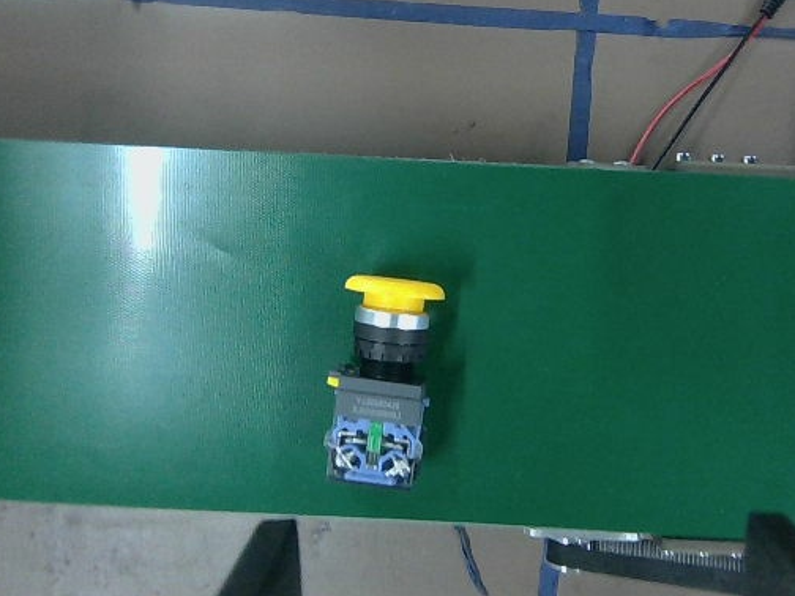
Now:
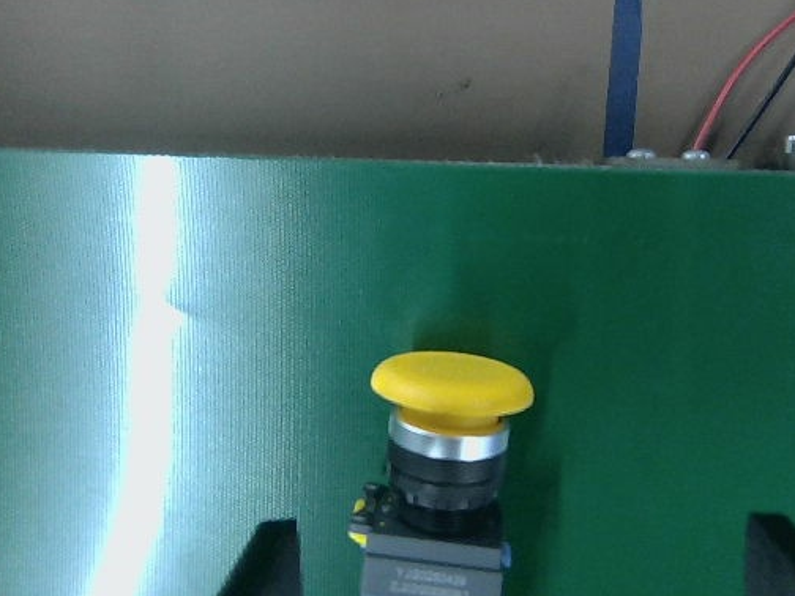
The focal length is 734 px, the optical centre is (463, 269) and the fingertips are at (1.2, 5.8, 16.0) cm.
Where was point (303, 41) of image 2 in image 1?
[356, 92]
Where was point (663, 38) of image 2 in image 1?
[606, 97]
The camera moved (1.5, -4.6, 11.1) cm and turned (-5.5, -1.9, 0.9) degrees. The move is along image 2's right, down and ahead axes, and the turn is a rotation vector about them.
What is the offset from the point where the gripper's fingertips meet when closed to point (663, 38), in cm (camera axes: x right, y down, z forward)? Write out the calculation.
Match in image 1: (606, 97)
Lens distortion: small
With the camera's turn undone = (606, 97) rotated by (5.5, 1.9, -0.9) degrees = (632, 17)
Shift in x = 632 - 663 = -31 px
Pixels from centre = 632 - 463 = 169 px
Depth = (focal length × move right - pixels from centre × move ahead) / shift = (734 × 1.5 - 169 × 11.1) / (-31) = (1101 - 1875.9) / (-31) = -774.9 / (-31) = 25.0 cm
Right of the camera = (x - centre x) × depth / focal length = (663 - 463) × 25.0 / 734 = 6.8 cm
Down from the camera = (y - centre y) × depth / focal length = (38 - 269) × 25.0 / 734 = -7.9 cm
From the fingertips = (right, down, depth) - fingertips = (6.8, -7.9, 25.0) - (1.2, 5.8, 16.0) = (5.6, -13.7, 9.0) cm
Is that point where the fingertips would close? no
